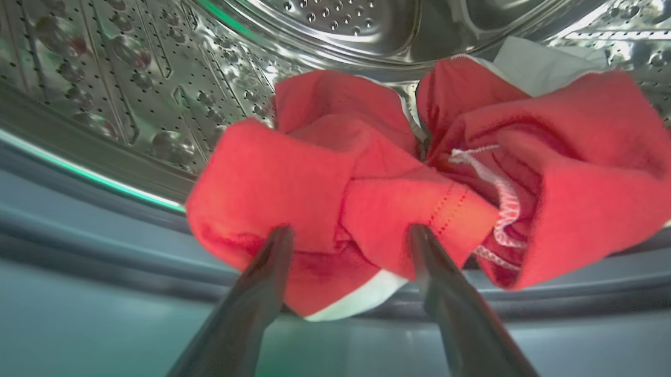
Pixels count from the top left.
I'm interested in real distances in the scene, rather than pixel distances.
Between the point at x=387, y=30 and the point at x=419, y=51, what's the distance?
42 millimetres
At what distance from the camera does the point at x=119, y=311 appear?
105 millimetres
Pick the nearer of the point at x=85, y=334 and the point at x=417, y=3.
the point at x=85, y=334
